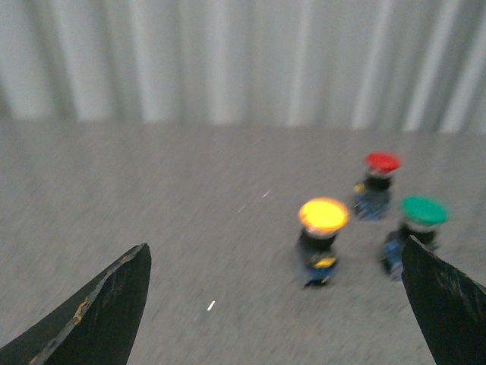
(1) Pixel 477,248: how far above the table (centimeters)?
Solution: 0.0 cm.
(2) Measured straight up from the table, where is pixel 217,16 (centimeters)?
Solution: 20.8 cm.
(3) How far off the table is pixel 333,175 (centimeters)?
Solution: 0.0 cm.
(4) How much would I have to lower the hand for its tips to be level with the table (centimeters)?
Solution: 15.1 cm.
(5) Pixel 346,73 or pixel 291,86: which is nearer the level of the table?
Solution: Pixel 291,86.
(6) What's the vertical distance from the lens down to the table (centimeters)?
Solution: 22.1 cm.
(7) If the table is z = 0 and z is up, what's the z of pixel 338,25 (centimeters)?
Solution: 19.6 cm.
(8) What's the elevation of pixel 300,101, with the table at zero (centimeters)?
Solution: 5.2 cm.
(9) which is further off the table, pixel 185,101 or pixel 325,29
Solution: Pixel 325,29.
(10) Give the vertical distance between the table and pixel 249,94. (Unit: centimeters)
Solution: 6.3 cm.
